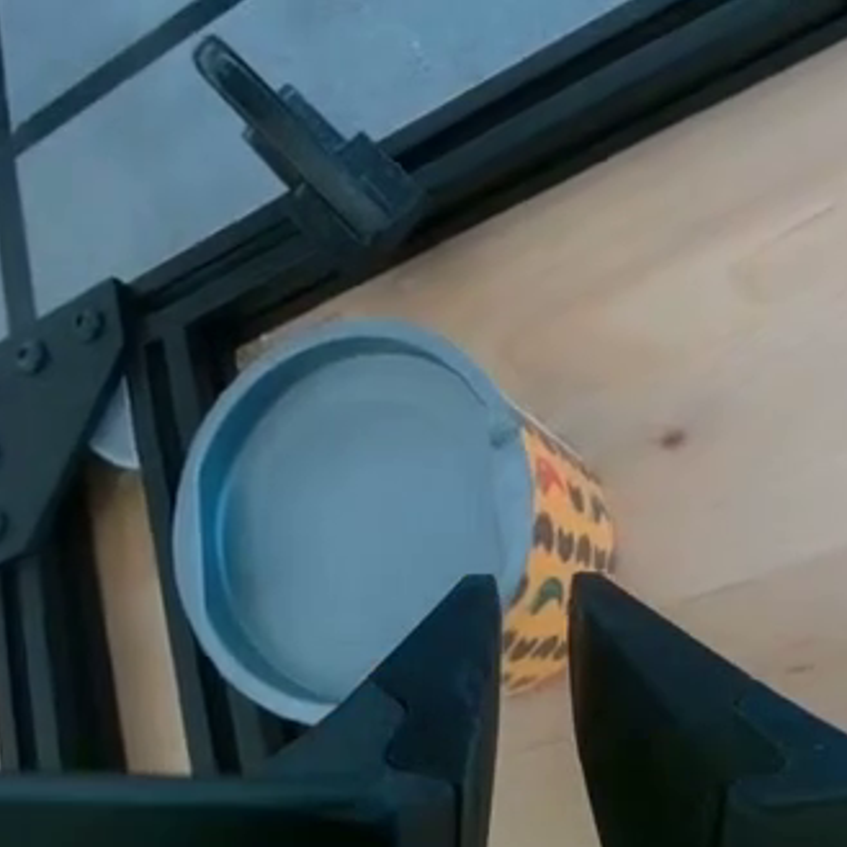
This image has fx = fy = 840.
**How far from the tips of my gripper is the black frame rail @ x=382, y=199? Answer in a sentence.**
The black frame rail @ x=382, y=199 is located 108 mm from the end effector's fingertips.

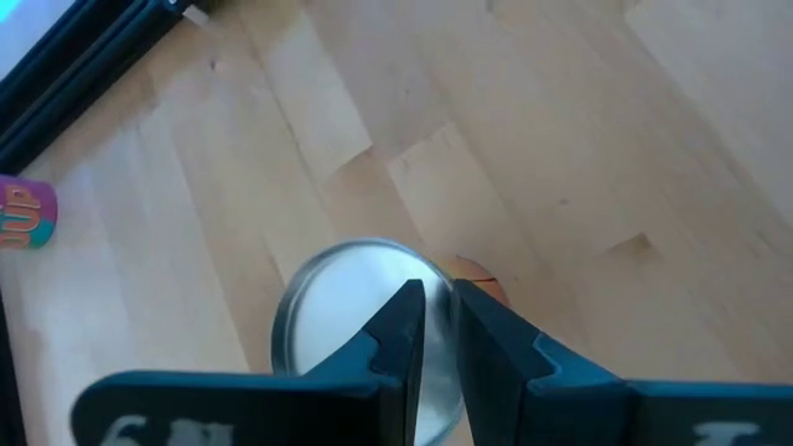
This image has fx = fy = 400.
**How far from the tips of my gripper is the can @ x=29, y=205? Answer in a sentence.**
The can @ x=29, y=205 is located 399 mm from the end effector's fingertips.

